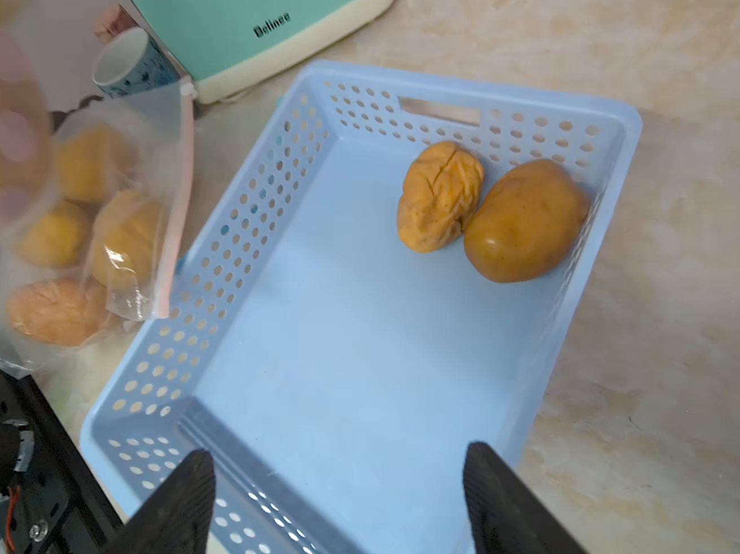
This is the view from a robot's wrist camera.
**To keep clear of the tan potato at x=523, y=229, which way should the gripper head, left or right, from the camera's view?**
left

**Of the gripper's left or right sides in the wrist camera view, which one has the yellow potato at x=444, y=180?**
right

**In the camera's view, shifting the gripper which way, left or right, would widen the sideways gap to the tan potato at x=523, y=229?**
left

